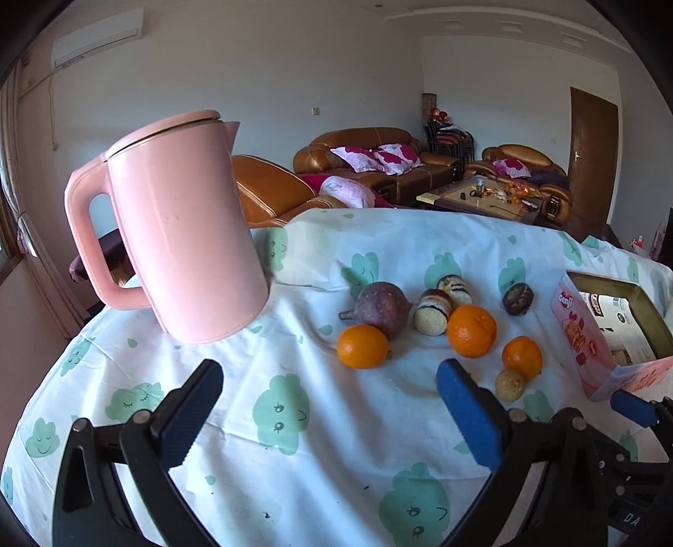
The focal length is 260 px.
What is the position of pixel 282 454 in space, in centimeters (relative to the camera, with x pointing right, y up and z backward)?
(-3.1, -11.1, -14.4)

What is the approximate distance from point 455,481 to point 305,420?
115 millimetres

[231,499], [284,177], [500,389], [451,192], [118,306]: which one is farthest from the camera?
[451,192]

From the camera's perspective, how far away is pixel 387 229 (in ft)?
0.955

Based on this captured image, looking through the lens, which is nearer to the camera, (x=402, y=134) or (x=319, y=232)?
(x=319, y=232)

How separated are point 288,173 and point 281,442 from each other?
116.6cm

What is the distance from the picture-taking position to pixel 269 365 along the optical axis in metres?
0.210

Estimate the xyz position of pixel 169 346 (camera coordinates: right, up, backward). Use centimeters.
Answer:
(-17.6, -6.4, -24.0)

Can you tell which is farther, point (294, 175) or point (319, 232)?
point (294, 175)

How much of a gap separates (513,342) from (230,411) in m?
0.238

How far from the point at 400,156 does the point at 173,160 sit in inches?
114.75

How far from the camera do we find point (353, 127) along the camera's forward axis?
8.969 feet

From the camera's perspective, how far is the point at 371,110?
2800mm

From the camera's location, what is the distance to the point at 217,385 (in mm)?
95

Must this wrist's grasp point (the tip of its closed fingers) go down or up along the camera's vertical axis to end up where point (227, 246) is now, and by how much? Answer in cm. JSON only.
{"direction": "up", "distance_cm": 7.5}

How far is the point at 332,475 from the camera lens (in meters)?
0.129

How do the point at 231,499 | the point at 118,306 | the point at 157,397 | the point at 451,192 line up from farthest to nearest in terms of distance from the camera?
1. the point at 451,192
2. the point at 118,306
3. the point at 157,397
4. the point at 231,499

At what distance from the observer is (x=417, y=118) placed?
3.482m

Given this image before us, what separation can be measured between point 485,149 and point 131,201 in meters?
4.385

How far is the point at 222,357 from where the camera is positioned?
22.7 cm

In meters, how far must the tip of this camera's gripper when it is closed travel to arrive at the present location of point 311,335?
0.101

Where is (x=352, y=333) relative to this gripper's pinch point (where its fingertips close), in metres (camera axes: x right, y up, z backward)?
(0.018, 0.000, -0.065)

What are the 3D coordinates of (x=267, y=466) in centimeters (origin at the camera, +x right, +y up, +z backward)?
(-4.1, -11.8, -13.8)

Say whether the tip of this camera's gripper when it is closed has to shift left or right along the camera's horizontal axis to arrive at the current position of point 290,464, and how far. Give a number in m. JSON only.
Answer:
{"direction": "left", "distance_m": 0.024}

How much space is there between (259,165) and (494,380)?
123.7cm

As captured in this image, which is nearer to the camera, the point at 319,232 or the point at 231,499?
the point at 231,499

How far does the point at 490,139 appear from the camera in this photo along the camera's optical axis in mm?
3038
